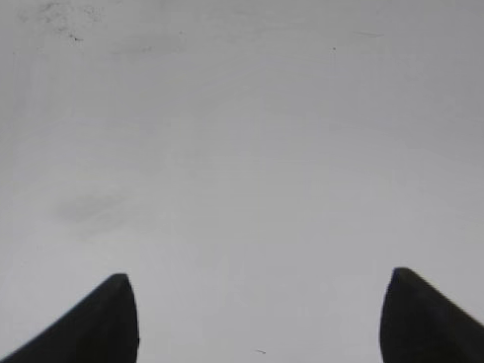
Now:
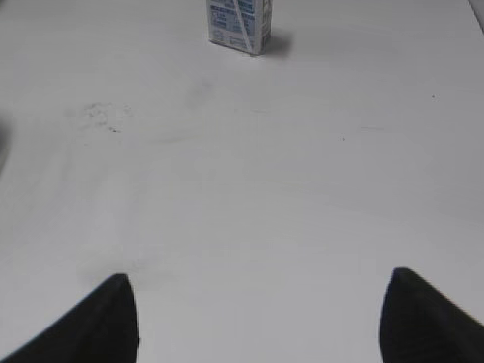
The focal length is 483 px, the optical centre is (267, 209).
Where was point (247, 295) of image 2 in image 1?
[229, 229]
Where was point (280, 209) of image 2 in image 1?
[263, 133]
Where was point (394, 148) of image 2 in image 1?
[390, 58]
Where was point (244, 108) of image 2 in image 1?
[223, 9]
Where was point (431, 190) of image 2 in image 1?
[426, 109]
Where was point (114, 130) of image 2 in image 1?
[75, 37]
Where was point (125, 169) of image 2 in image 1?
[92, 86]
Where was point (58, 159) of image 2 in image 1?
[16, 74]
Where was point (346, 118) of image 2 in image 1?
[338, 21]
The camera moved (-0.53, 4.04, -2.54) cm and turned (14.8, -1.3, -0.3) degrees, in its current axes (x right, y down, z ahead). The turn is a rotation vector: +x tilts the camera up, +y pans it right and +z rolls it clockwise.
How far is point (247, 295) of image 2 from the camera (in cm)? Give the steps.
Match in image 1: (229, 229)
Lens distortion: small
With the camera's turn undone = (229, 229) rotated by (-14.8, 1.3, 0.3) degrees = (238, 358)
Parallax in y = 358 - 295 = 63 px
Pixels from centre = 358 - 209 = 149 px
Depth = (focal length * move down - pixels from centre * move ahead) / parallax = (483 * 4.04 - 149 * (-2.54)) / 63 = (1951.32 - (-378.46)) / 63 = 2329.78 / 63 = 37.0 cm
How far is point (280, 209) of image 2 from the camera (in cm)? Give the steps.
Match in image 1: (263, 133)
Lens distortion: small
With the camera's turn undone = (263, 133) rotated by (-14.8, 1.3, 0.3) degrees = (274, 259)
Parallax in y = 259 - 209 = 50 px
Pixels from centre = 259 - 209 = 50 px
Depth = (focal length * move down - pixels from centre * move ahead) / parallax = (483 * 4.04 - 50 * (-2.54)) / 50 = (1951.32 - (-127)) / 50 = 2078.32 / 50 = 41.6 cm
